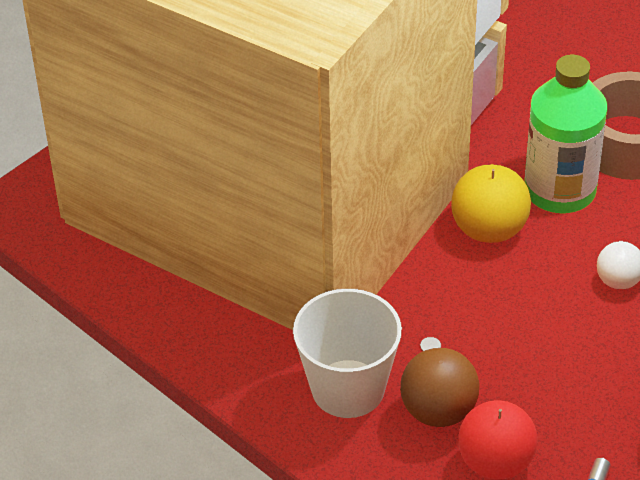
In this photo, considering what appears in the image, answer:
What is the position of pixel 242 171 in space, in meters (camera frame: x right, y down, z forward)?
(-0.064, -0.057, 1.551)

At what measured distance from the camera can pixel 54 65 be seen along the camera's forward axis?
1.60 m

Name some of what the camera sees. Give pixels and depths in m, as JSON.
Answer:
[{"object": "ball", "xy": [439, 387], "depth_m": 1.543}]

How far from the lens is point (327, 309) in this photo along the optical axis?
159.6 cm

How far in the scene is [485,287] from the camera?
5.562 feet

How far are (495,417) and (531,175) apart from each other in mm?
309

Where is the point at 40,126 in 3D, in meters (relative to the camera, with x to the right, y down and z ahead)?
(-0.472, -0.192, 3.164)

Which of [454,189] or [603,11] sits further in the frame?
[603,11]

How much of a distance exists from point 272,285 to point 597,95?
341mm

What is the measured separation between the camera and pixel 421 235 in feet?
5.70

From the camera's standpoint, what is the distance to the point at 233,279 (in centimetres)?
166.5

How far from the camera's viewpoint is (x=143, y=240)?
5.594 ft

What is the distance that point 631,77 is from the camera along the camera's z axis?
71.29 inches

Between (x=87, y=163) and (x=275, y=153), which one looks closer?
(x=275, y=153)

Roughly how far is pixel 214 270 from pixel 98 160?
0.14m

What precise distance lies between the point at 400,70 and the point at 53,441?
133.5 cm

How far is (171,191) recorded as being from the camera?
1.63 meters

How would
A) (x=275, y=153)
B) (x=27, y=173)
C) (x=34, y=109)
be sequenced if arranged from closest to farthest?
(x=275, y=153) → (x=27, y=173) → (x=34, y=109)
